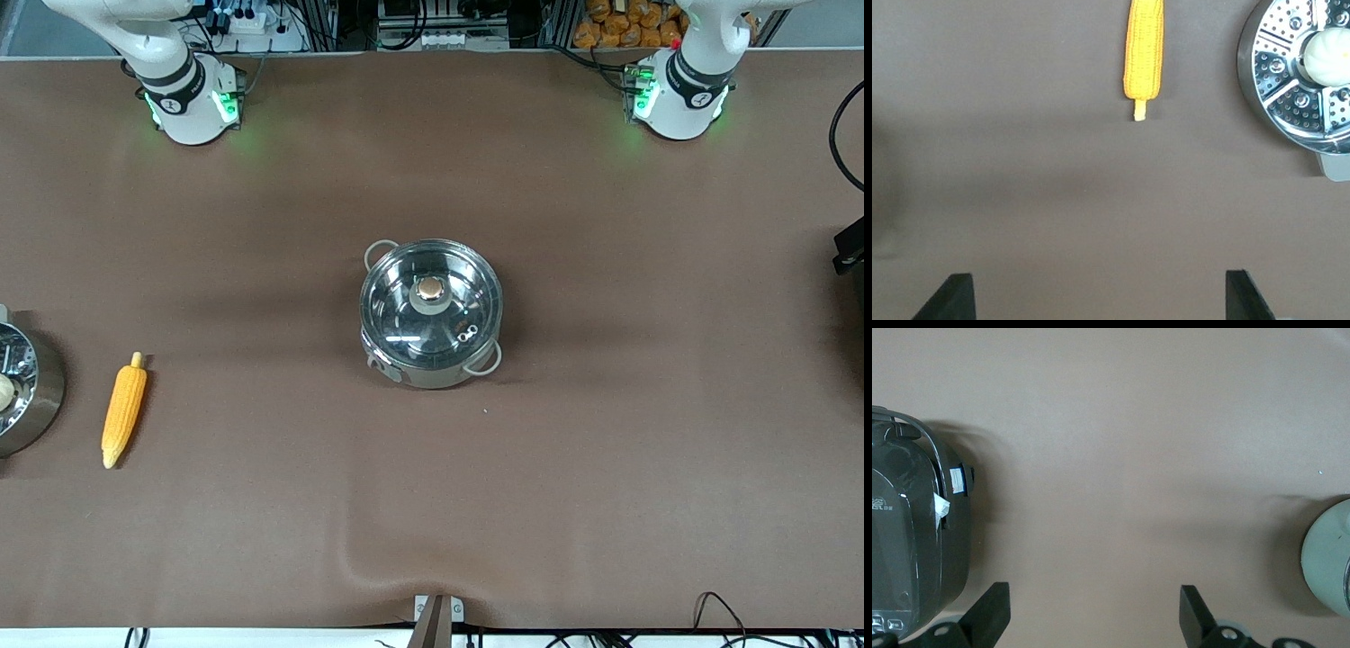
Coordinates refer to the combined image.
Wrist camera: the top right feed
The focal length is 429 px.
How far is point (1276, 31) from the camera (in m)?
0.585
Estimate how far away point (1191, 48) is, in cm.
59.0
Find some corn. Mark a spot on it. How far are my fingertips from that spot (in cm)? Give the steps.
Where the fingertips would meet: pixel (1101, 278), depth ≈ 16.4 cm
Corn: pixel (1144, 43), depth ≈ 55.1 cm
Forward = object depth - fingertip depth = 55.1 - 16.4 = 38.7 cm
Right of the fingertips ≈ 3.1 cm
Down from the fingertips ≈ -16.1 cm
Total distance = √(forward² + right² + down²) = √(38.7² + 3.1² + (-16.1)²) = 42.0 cm
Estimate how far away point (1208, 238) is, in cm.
62.9
